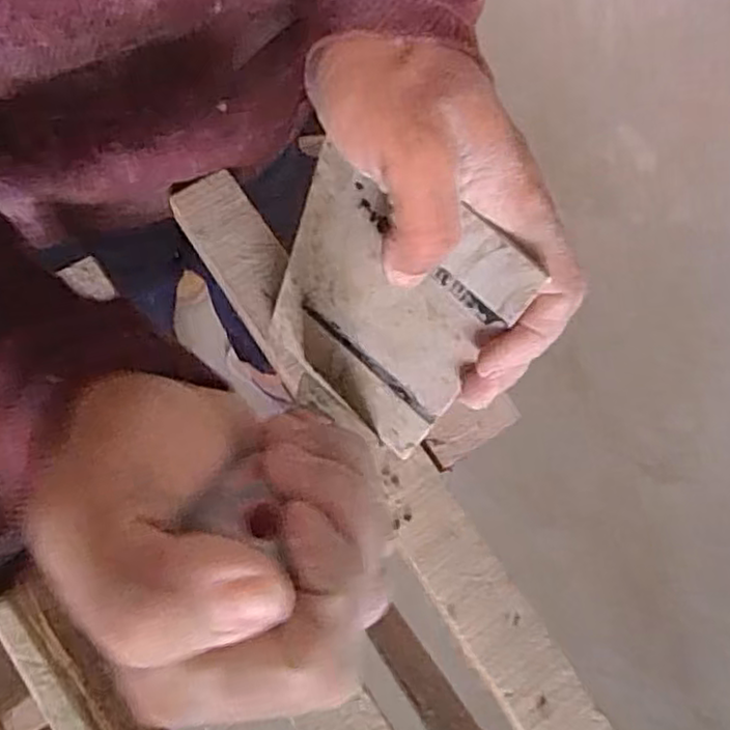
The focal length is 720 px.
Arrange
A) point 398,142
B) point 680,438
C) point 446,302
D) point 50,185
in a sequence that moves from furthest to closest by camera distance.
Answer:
point 680,438, point 50,185, point 446,302, point 398,142

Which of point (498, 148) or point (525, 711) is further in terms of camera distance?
point (525, 711)

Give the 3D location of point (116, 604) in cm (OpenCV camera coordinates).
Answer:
(-4.9, 4.7, 14.2)

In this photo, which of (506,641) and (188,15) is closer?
(188,15)

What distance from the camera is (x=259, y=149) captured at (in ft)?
1.289

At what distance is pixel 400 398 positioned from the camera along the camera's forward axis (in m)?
0.322

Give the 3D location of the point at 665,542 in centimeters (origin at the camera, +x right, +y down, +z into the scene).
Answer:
(49.9, 29.6, 119.1)

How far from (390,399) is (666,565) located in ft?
3.370

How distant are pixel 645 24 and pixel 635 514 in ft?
3.793

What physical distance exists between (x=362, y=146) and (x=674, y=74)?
168.5 cm

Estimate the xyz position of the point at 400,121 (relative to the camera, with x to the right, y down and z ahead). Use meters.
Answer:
(0.011, -0.072, 0.213)

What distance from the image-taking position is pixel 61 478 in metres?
0.159

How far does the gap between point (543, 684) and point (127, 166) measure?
316mm

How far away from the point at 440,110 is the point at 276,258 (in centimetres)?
18.5

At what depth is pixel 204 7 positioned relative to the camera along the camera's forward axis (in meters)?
0.255

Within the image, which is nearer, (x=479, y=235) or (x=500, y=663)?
(x=479, y=235)

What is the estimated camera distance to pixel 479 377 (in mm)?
273

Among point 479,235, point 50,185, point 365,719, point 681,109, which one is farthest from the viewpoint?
point 681,109

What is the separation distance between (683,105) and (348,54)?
5.455 ft

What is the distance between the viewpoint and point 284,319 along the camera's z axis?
0.349 metres

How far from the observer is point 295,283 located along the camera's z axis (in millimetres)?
324

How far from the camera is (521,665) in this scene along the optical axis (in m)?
0.326

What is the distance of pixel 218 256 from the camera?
38.2 cm
